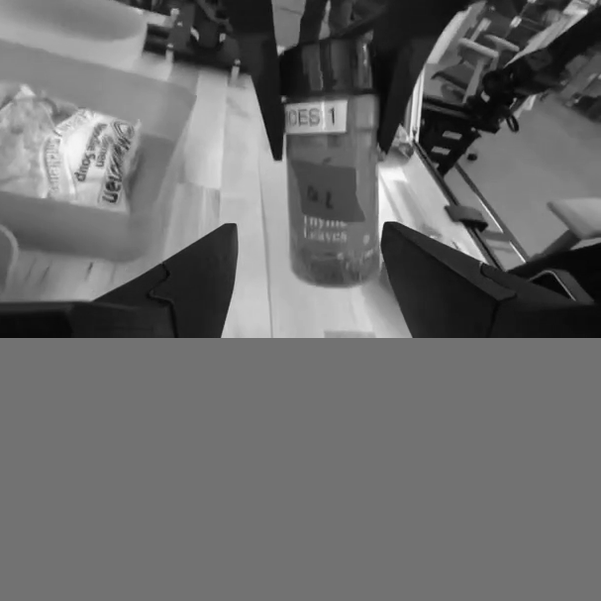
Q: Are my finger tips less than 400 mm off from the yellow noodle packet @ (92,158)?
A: yes
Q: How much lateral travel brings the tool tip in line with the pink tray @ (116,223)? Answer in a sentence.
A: The side offset from the fingertips to the pink tray @ (116,223) works out to 122 mm to the left.
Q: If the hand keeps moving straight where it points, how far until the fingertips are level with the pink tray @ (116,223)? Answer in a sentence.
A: Measured along the approach axis, the fingertips are short of the pink tray @ (116,223) by 91 mm.
